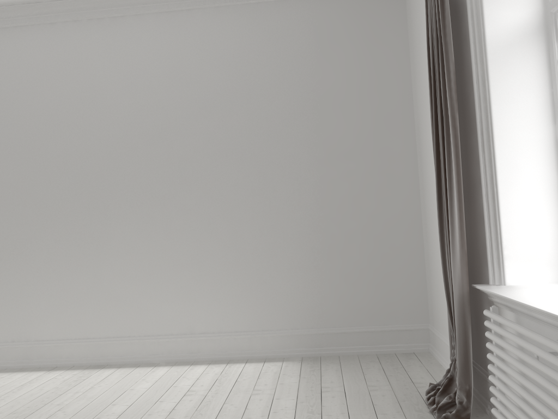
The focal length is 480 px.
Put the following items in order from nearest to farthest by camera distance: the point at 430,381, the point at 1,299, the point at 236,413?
1. the point at 236,413
2. the point at 430,381
3. the point at 1,299

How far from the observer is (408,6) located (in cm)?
378

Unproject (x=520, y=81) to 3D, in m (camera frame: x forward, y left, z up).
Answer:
(2.28, -1.14, 0.61)

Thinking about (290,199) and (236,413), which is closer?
(236,413)

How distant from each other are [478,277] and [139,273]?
2.63m

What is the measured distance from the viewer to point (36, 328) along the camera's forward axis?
13.2 ft

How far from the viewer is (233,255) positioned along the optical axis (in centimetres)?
391

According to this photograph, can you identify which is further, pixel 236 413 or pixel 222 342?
pixel 222 342

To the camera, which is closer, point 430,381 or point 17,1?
point 430,381

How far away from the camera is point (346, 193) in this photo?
12.7 ft

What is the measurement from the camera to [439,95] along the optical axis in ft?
8.33

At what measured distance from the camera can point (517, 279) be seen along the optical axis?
2245 millimetres

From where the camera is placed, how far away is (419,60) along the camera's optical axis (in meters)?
3.53

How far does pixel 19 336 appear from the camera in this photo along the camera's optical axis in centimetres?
403

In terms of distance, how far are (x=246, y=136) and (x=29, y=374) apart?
2537 millimetres

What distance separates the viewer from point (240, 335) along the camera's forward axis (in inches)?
152

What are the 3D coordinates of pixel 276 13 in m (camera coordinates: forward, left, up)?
(3.97, 0.02, 1.61)

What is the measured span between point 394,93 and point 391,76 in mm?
134

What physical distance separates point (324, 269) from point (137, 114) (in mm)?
2006

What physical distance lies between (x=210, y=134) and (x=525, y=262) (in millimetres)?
2573

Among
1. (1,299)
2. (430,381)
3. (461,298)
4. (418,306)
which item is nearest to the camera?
(461,298)

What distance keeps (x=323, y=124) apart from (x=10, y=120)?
2.65 m

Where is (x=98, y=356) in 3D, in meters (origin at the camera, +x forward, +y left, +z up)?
(3.96, 1.48, -1.20)
